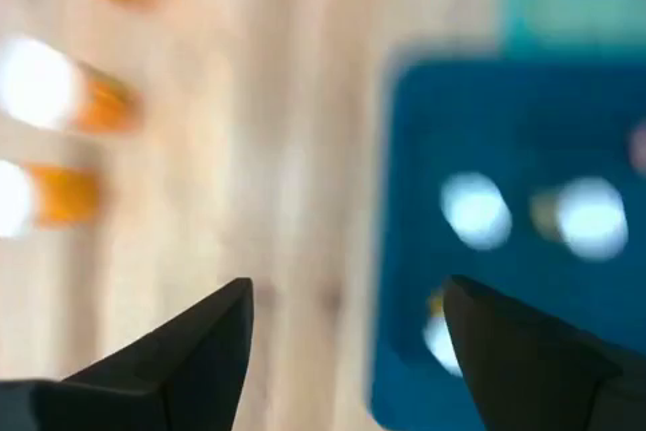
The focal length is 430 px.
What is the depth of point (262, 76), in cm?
27.3
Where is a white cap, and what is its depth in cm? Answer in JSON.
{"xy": [36, 79], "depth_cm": 22.9}
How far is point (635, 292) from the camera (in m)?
0.244
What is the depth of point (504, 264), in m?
0.255
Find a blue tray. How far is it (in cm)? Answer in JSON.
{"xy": [526, 121], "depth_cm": 24.5}
